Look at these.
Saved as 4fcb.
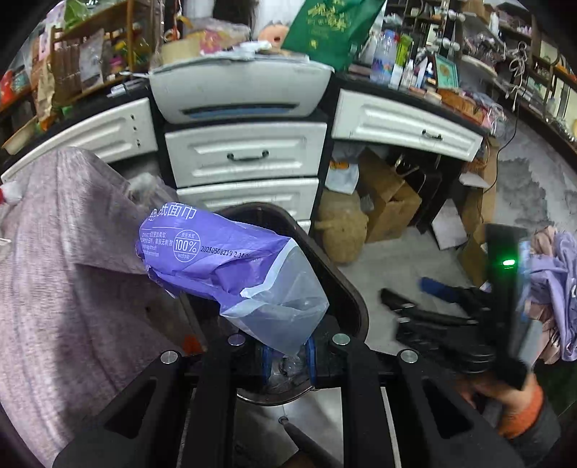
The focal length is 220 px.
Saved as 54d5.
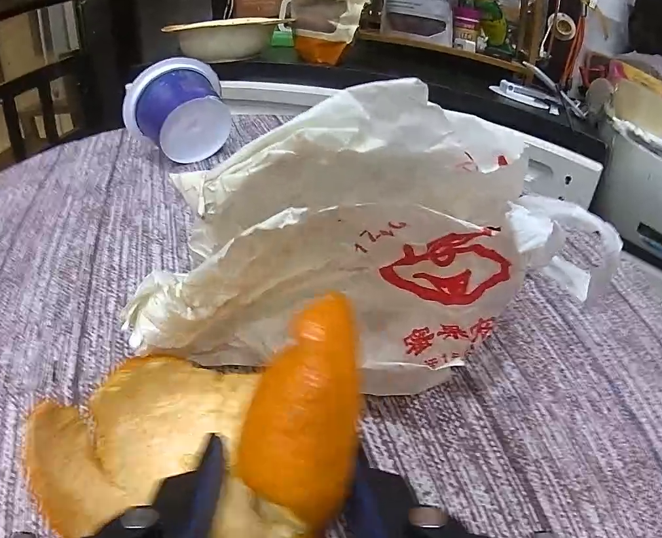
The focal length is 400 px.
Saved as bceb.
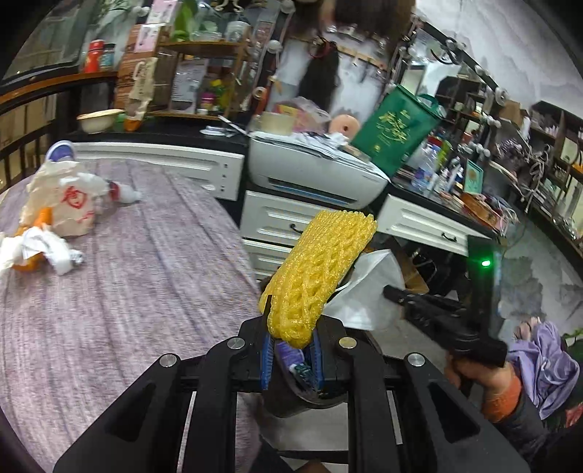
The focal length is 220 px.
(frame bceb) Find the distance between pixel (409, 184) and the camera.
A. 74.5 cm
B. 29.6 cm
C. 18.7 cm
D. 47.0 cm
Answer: A.
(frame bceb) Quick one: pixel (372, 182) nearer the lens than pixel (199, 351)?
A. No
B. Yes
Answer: A.
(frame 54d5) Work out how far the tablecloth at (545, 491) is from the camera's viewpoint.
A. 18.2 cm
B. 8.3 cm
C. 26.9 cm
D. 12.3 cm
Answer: D.
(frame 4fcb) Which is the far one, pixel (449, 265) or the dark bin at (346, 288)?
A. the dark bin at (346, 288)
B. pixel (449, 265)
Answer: B.
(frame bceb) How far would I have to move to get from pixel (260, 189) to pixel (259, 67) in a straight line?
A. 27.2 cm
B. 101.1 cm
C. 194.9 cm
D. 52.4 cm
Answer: D.
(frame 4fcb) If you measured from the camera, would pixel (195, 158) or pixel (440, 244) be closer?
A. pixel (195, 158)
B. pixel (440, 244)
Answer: A.
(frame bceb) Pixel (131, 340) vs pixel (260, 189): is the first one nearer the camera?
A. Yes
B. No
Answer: A.
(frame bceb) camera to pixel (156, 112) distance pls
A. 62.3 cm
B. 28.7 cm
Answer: A.
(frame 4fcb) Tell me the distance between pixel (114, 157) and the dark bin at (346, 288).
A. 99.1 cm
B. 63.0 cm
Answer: B.
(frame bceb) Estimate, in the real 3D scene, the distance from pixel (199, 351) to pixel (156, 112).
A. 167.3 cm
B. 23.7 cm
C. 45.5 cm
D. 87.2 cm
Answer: D.
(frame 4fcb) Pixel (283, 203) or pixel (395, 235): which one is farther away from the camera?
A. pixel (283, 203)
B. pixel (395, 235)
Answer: B.
